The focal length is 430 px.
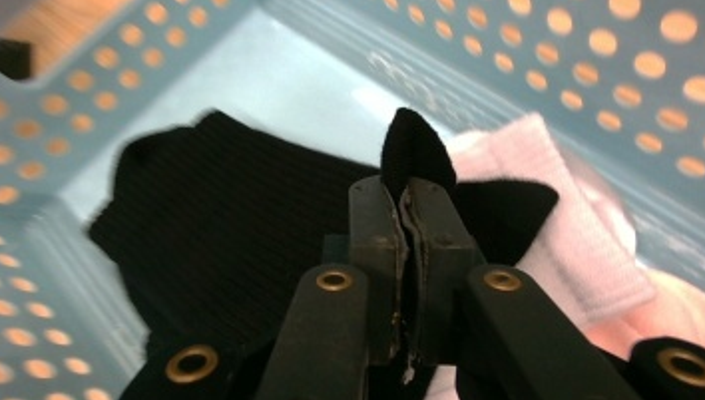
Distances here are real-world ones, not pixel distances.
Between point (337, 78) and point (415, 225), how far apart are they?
138mm

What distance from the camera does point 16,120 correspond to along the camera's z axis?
0.176 meters

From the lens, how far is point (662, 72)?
12.6cm

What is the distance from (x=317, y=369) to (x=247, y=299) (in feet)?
0.309

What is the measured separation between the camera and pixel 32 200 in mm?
201

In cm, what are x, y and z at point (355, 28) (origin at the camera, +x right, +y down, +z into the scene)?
(0.2, -8.5, 21.3)

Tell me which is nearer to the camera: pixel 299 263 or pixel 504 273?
pixel 504 273

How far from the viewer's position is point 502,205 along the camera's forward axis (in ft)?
0.447

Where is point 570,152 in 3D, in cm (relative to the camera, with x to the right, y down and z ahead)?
(8.3, -1.8, 16.3)

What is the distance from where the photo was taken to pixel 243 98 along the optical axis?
212 mm

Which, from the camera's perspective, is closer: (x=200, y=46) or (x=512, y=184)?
(x=512, y=184)

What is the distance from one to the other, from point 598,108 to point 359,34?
114 millimetres

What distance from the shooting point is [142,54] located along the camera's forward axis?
0.649 feet

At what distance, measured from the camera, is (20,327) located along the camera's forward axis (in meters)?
0.153

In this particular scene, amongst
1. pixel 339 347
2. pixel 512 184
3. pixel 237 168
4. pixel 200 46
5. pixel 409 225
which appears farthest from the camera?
pixel 200 46

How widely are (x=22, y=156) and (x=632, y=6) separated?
23.4cm

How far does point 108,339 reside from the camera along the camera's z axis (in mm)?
181

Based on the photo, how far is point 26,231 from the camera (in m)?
0.201

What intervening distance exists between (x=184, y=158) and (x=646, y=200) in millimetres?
179

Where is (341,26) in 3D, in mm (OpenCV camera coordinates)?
(-5, -87, 215)

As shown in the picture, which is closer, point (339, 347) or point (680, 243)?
point (339, 347)

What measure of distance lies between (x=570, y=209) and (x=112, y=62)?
0.640 feet

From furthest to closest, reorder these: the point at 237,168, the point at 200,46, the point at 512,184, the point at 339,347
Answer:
the point at 200,46
the point at 237,168
the point at 512,184
the point at 339,347
